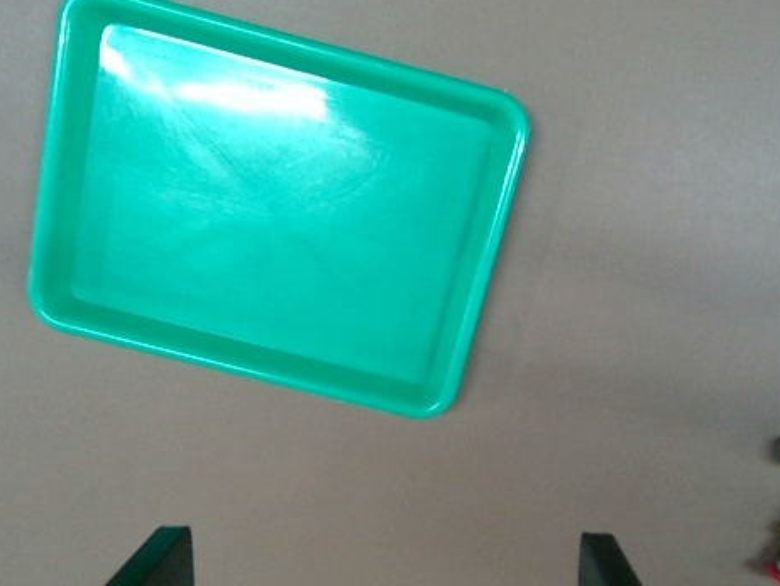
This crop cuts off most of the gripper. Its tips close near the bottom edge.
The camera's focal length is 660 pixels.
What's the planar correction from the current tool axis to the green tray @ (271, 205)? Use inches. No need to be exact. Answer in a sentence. The sideways and vertical offset from the gripper's axis to the green tray @ (271, 205) is 4 inches left and 5 inches up.
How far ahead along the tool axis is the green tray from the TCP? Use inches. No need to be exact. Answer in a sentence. The fingertips would come level with the green tray after a forward move of 14 inches.
